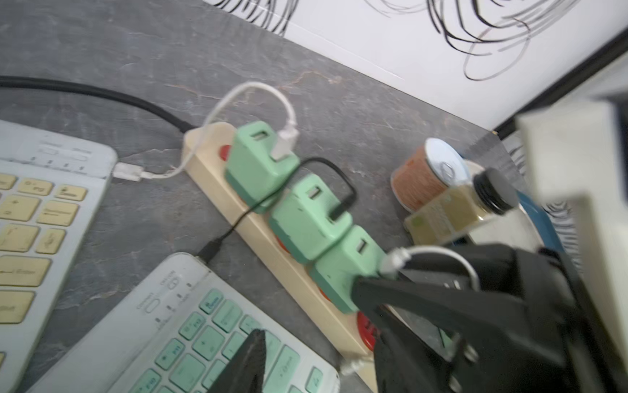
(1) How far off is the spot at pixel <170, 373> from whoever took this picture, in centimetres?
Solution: Maybe 14.1cm.
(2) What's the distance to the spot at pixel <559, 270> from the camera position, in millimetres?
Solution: Estimated at 118mm.
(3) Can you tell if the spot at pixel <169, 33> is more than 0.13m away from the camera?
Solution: Yes
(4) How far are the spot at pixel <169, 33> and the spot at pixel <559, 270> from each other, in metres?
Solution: Straight line: 0.387m.
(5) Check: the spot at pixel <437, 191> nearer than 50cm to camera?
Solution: Yes
